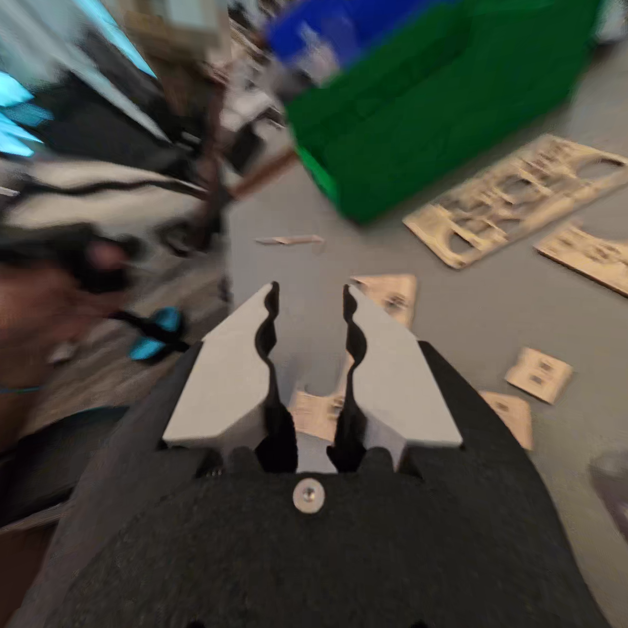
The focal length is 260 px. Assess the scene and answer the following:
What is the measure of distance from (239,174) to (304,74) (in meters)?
0.26

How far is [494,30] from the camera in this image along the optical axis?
333mm

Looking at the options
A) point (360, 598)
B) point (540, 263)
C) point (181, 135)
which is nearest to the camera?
point (360, 598)

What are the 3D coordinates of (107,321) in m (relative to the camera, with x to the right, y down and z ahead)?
(-1.691, 0.060, 2.157)

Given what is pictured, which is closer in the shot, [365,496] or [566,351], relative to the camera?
[365,496]

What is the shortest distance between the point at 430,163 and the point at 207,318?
4.737 feet

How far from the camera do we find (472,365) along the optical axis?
7.71 inches

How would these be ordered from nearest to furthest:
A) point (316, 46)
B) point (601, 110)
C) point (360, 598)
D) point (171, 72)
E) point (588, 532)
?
point (360, 598)
point (588, 532)
point (601, 110)
point (316, 46)
point (171, 72)

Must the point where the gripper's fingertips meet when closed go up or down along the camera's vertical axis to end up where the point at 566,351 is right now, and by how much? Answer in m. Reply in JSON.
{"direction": "down", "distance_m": 0.040}

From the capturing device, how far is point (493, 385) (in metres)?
0.18

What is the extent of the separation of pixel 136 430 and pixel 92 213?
0.15 metres

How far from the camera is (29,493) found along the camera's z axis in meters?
0.25

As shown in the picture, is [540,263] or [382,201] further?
[382,201]

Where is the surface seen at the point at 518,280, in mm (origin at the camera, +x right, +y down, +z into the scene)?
(166, -28, 214)

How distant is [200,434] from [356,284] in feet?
0.81

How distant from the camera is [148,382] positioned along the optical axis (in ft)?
4.85

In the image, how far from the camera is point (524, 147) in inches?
11.26

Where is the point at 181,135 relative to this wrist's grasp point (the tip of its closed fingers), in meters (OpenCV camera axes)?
(-0.772, -1.020, 1.380)

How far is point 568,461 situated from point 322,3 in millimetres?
1495

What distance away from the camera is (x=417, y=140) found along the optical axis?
271mm

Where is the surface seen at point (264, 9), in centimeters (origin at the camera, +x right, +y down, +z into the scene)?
(-28.5, -176.0, 152.3)

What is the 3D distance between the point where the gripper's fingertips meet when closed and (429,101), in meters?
0.23

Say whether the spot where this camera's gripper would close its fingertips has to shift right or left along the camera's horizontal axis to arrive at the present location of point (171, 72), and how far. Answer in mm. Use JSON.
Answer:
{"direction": "left", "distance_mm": 736}

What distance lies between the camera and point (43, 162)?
0.18 metres

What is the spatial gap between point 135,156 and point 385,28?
40.38 inches

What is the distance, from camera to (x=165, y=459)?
5.9cm
